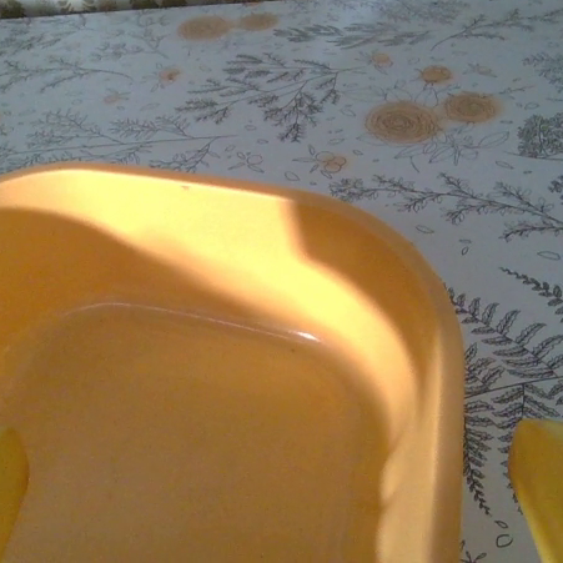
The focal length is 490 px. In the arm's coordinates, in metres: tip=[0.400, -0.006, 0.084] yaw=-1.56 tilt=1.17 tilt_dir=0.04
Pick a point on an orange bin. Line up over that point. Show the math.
Orange bin: pixel (170, 377)
Going straight down, the gripper lands at: (284, 534)
Gap right in the image ≈ -0.038 m
Gap up in the image ≈ 0.051 m
Image right, in the arm's axes = (cos(yaw), sin(yaw)) = (cos(-1.56), sin(-1.56)) = (0.011, -1.000)
Image up, in the arm's axes = (-sin(yaw), cos(yaw)) = (1.000, 0.011)
Move = gap right × image right + gap up × image up = -0.038 × (0.011, -1.000) + 0.051 × (1.000, 0.011) = (0.051, 0.039) m
New position = tip + move = (0.400, -0.006) + (0.051, 0.039) = (0.451, 0.033) m
Distance to move = √(0.051² + 0.039²) = 0.064 m
Lined up before the move (within 0.02 m)? 0.064 ≥ 0.02, so no
